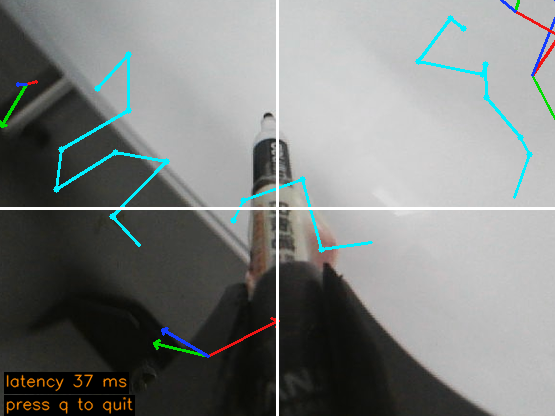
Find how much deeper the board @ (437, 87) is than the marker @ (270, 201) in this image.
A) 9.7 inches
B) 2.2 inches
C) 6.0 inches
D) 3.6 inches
C)

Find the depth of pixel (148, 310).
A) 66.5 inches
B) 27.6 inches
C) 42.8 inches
C)

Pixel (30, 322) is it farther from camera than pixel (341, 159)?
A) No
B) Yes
B)

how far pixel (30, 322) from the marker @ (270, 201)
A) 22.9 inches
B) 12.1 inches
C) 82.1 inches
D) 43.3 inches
D)

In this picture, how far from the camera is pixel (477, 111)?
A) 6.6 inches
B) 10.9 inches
B)

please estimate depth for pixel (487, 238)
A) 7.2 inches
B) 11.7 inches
B)

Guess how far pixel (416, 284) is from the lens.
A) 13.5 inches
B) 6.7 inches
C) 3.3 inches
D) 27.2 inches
A)

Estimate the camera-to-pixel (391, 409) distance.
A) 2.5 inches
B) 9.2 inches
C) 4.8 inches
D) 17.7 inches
A)

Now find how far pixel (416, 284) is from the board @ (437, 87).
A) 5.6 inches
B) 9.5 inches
A)

